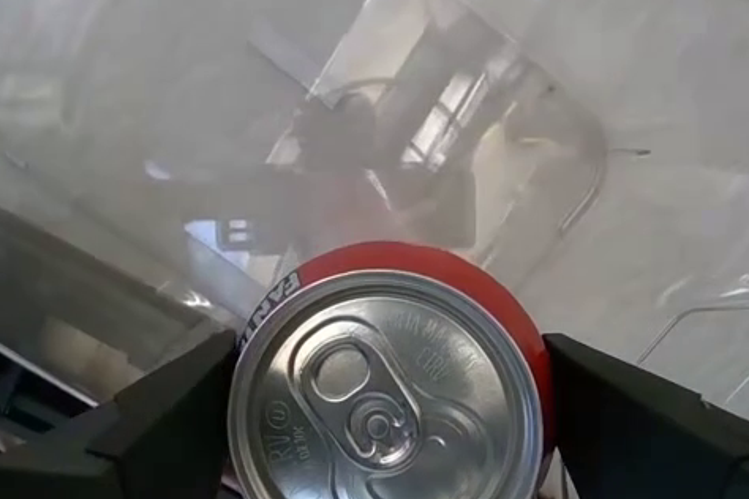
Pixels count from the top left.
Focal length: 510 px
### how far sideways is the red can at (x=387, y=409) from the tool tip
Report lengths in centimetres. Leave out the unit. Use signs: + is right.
-0.4

